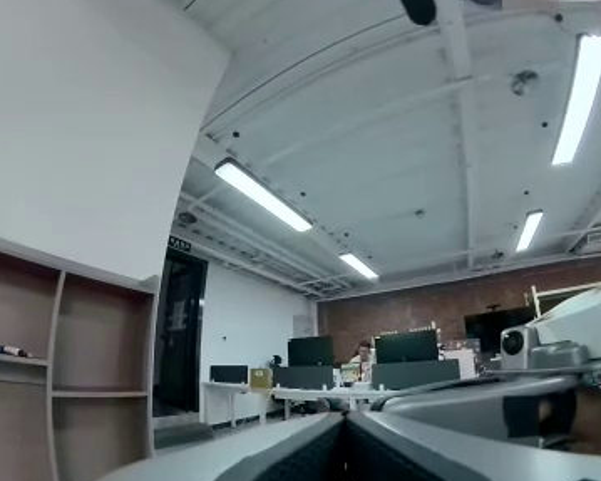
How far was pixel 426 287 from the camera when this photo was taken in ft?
14.438

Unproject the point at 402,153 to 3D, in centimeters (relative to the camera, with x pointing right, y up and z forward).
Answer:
(93.5, 86.2, 229.3)

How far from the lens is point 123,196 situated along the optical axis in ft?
2.683

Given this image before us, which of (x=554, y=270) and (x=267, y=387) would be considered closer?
(x=267, y=387)

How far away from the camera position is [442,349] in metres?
1.896

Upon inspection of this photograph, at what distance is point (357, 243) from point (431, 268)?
171.6cm

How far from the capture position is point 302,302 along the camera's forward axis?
5.030 meters

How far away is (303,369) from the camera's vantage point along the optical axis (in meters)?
2.489

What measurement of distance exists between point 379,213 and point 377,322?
232.4 cm

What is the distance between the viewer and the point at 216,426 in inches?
121.14

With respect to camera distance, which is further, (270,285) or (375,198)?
(270,285)

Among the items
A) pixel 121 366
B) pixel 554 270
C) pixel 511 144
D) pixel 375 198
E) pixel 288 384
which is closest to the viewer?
pixel 121 366

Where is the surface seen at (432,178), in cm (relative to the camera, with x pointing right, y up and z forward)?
(139.3, 72.5, 253.5)

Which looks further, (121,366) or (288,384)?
(288,384)

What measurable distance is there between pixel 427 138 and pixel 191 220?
2.445m

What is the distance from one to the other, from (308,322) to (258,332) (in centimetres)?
109.6

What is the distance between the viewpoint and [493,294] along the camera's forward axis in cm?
374.9

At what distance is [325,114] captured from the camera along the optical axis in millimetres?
2014

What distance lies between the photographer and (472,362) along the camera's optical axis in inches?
64.17

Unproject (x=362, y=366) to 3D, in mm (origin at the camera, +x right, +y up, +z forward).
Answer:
(592, -1231, 2220)

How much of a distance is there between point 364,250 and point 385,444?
4.146 meters

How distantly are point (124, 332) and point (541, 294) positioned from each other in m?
5.232

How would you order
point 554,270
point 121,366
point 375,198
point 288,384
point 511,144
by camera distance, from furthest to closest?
point 554,270, point 375,198, point 288,384, point 511,144, point 121,366
